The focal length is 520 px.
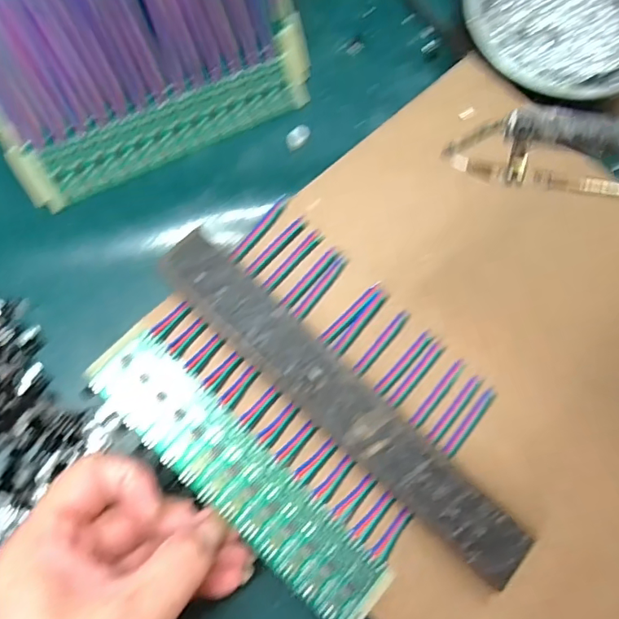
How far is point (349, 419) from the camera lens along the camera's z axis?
0.24 metres

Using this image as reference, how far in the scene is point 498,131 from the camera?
0.662 feet

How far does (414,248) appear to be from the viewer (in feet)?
0.91

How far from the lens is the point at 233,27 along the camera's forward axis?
30.0cm

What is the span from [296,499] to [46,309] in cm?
16.9

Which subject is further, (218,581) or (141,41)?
(141,41)

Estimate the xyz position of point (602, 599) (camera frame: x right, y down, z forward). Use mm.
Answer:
(134, 133, 243)

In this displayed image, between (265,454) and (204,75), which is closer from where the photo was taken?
(265,454)

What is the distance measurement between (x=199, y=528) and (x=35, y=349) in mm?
135

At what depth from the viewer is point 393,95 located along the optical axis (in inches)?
13.41

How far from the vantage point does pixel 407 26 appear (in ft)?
1.17

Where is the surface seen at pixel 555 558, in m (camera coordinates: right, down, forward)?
(0.115, 0.116, 0.248)

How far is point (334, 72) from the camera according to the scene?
0.34 meters

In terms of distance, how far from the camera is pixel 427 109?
0.29m

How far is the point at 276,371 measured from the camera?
23.9cm

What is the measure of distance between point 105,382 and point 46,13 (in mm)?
192

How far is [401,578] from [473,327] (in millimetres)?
122

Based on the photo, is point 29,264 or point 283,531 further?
point 29,264

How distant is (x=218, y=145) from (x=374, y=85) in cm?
11.0

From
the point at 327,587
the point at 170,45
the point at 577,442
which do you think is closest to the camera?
the point at 327,587

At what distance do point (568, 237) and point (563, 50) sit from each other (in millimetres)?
160

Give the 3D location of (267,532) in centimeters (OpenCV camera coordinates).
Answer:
(-1.9, 9.9, 23.8)

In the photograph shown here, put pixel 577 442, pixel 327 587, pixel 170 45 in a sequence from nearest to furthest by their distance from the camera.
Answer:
pixel 327 587
pixel 577 442
pixel 170 45
